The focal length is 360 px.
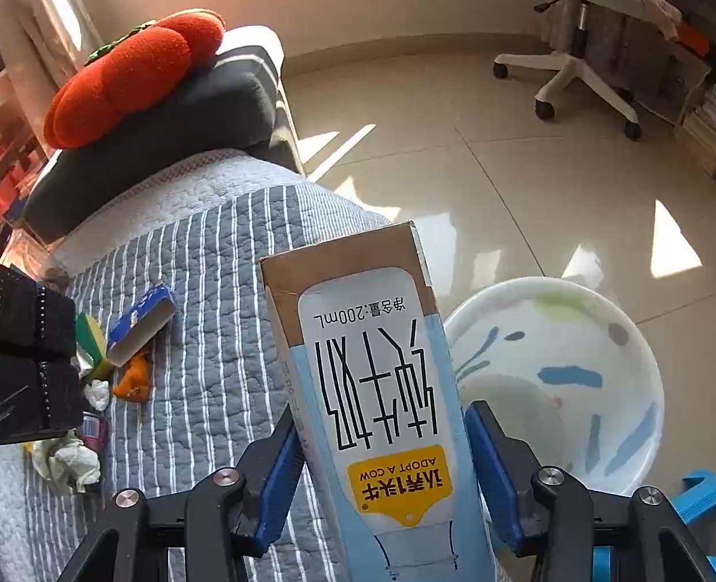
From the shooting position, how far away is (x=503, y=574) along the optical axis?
20.5 centimetres

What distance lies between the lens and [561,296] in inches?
9.85

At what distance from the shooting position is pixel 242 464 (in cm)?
8.3

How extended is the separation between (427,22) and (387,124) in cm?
72.5

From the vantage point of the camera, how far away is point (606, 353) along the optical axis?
0.796 feet

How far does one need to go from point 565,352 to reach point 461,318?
0.134 m

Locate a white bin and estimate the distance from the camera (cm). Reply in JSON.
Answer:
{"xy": [606, 374], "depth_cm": 25.2}

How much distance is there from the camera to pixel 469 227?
0.692m

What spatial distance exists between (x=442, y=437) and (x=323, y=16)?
1.570 m

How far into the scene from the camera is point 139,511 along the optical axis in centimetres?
5.9

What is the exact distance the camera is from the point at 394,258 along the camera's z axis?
0.098 m

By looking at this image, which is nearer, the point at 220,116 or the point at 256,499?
the point at 256,499

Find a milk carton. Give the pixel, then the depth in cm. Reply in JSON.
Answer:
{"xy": [380, 421], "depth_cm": 8.9}

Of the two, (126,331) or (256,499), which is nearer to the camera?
(256,499)

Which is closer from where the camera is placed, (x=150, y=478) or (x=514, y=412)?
(x=150, y=478)

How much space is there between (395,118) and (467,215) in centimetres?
44.7

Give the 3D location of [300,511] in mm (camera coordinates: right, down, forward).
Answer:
(-46, 161, 224)

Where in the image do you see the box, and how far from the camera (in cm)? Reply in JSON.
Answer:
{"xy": [141, 319], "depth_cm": 29.9}

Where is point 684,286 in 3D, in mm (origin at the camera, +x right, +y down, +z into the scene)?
(704, -27, 527)

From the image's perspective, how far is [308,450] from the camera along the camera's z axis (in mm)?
92

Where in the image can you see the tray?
(19, 363)
